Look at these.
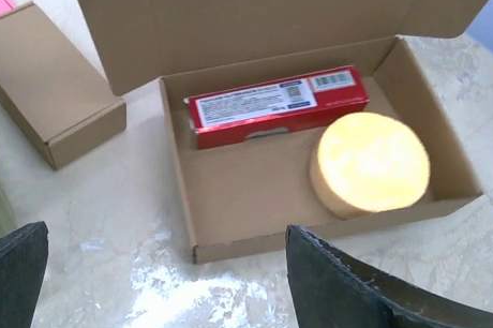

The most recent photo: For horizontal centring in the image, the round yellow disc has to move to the left.
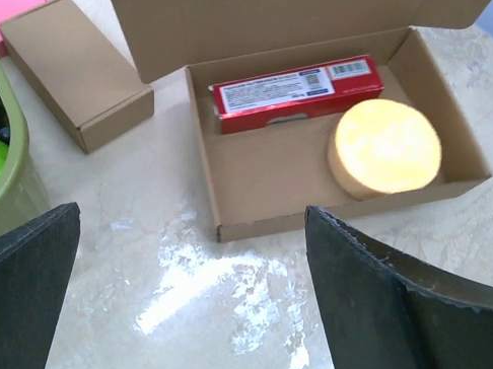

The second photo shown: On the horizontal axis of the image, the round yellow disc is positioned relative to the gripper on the right.
